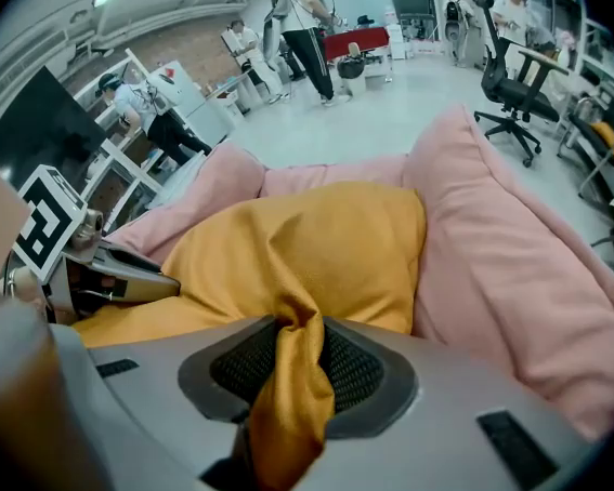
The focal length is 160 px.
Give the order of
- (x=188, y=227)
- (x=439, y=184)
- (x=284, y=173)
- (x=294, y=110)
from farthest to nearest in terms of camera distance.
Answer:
(x=294, y=110), (x=284, y=173), (x=188, y=227), (x=439, y=184)

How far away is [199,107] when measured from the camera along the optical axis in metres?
1.65

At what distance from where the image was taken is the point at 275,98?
2392mm

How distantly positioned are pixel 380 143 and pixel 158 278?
54.06 inches

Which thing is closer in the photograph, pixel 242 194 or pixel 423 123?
pixel 242 194

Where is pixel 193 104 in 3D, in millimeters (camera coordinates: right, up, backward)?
(-1585, 1990, -1538)

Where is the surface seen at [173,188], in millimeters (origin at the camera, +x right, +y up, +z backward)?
(-941, 397, -917)

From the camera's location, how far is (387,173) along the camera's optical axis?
0.32 meters

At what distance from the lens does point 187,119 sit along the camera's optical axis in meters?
1.54

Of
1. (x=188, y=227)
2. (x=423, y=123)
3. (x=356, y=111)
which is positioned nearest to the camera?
(x=188, y=227)

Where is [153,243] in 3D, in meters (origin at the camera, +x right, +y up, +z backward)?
(-0.280, 0.000, -0.230)

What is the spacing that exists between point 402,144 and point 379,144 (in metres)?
0.16

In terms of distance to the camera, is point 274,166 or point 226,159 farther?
point 274,166

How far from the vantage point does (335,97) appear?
163.6 cm

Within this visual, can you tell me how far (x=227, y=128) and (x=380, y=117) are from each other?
8.046 feet

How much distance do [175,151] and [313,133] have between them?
1737 mm

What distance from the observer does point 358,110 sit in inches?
51.88

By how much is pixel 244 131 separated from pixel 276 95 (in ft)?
4.31

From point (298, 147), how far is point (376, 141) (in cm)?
66.5

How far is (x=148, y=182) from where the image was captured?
1.33 meters

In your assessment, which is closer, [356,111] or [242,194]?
[242,194]

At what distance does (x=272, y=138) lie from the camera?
1.59 metres

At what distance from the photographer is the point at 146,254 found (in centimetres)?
22.4
